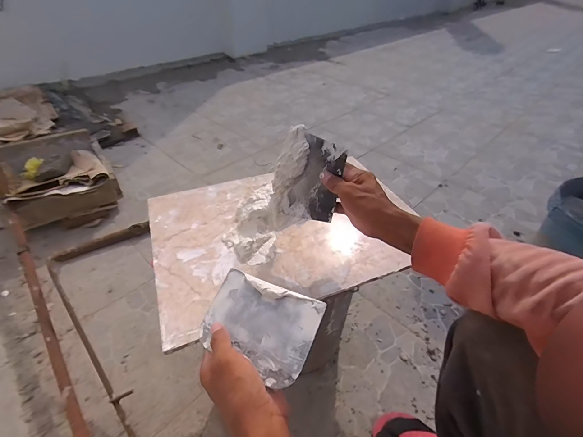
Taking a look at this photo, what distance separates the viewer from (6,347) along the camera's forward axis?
77.8cm

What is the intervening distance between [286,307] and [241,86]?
213.4 cm

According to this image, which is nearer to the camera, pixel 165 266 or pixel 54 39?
pixel 165 266

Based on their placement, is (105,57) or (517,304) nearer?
(517,304)

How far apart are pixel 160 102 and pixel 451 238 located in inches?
82.42

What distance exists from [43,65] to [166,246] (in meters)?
2.260

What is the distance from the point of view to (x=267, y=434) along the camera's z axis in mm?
278

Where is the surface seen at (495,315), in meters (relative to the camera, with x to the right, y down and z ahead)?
(0.218, 0.103, 0.337)

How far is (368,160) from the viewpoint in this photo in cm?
158.2

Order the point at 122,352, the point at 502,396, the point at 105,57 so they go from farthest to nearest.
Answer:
the point at 105,57 → the point at 122,352 → the point at 502,396

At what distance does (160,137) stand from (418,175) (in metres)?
1.288

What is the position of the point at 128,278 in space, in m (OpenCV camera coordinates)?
(-0.490, 0.180, 0.946)

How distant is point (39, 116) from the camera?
1653 mm

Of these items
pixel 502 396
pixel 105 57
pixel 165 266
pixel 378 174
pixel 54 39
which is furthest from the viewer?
pixel 105 57

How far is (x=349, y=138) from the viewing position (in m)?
1.742

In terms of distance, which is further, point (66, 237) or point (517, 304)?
point (66, 237)

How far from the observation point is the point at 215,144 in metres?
1.600

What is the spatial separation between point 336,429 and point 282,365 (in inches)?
19.53

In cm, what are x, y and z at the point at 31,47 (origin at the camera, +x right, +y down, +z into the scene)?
(-160.8, -106.0, 195.2)

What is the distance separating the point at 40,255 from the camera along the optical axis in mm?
1014

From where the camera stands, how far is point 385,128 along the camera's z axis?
181.0 centimetres

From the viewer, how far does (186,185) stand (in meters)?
1.311

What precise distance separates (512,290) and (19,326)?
1.073 meters
